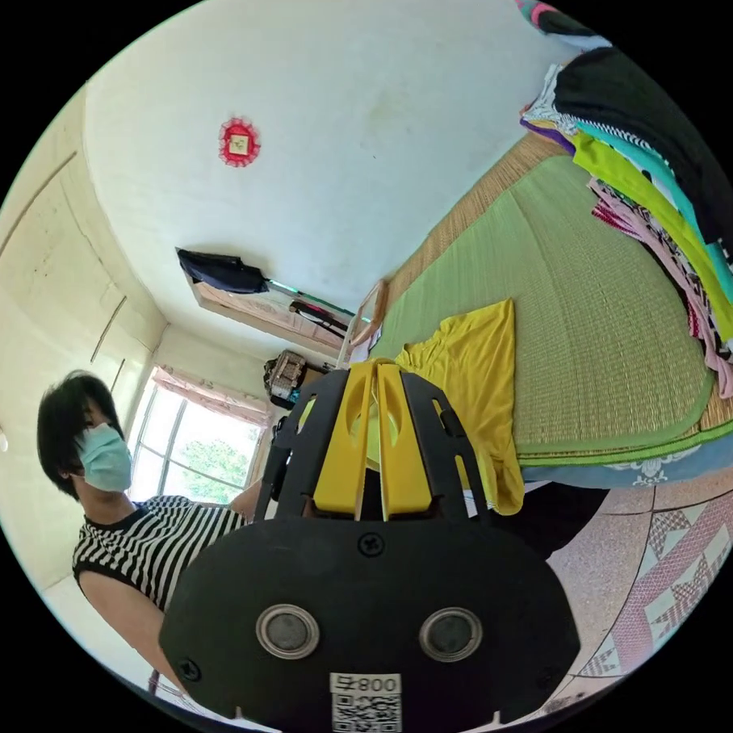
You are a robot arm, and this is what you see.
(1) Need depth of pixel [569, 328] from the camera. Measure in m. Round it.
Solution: Somewhere near 0.31 meters.
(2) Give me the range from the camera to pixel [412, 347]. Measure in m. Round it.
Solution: Pixel [412, 347] sits about 0.91 meters away.
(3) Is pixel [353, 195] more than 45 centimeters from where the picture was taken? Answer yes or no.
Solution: yes
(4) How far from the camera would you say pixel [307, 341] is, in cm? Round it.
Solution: That's 311 centimeters.
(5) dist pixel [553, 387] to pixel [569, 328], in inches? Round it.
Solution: Approximately 5 inches.
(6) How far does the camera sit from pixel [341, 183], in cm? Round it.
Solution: It's 99 centimeters away.
